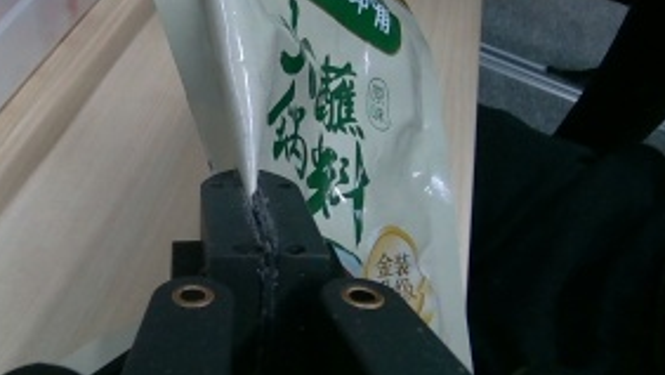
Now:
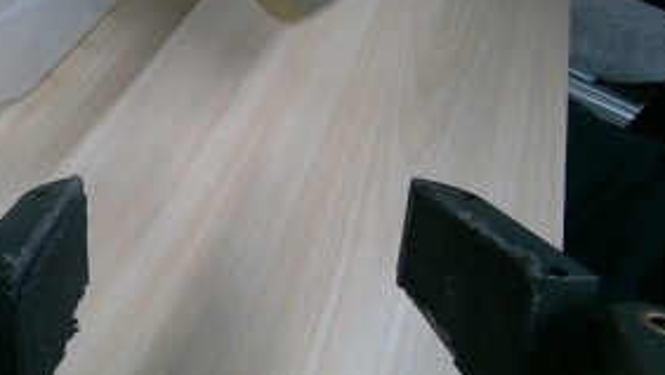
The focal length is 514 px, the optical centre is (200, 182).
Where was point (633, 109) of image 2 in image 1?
[578, 94]
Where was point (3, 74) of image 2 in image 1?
out of view
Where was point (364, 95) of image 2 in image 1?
hidden
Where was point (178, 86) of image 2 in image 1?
[99, 145]
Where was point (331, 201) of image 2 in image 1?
hidden
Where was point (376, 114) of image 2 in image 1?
hidden
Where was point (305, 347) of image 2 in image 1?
out of view
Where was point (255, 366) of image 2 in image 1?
out of view
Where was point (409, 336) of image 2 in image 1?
out of view
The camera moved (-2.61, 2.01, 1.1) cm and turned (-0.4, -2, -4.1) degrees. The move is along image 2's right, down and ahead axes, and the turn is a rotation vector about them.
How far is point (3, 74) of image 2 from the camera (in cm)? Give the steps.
In image 1: out of view, so can't triangulate
Depth ≈ 18.0 cm
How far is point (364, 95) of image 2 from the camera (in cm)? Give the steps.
In image 1: hidden, so can't triangulate
Depth ≈ 23.5 cm
